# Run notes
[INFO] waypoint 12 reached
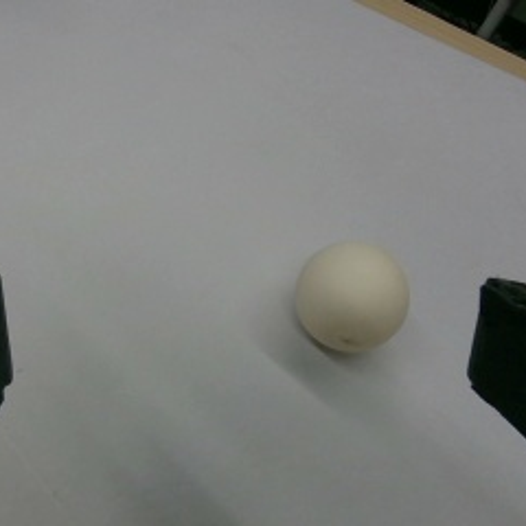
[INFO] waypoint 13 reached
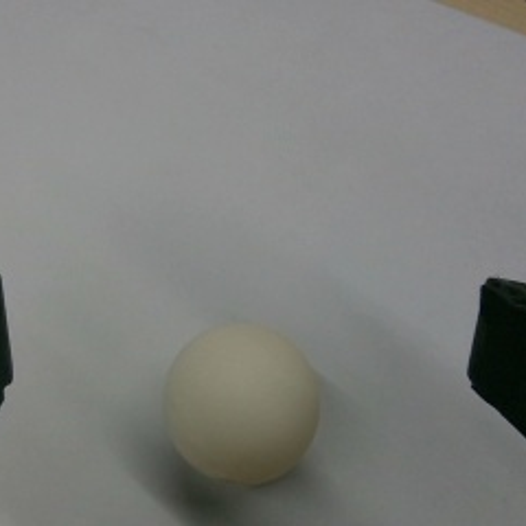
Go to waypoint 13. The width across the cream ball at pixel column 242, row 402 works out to 0.04 meters.
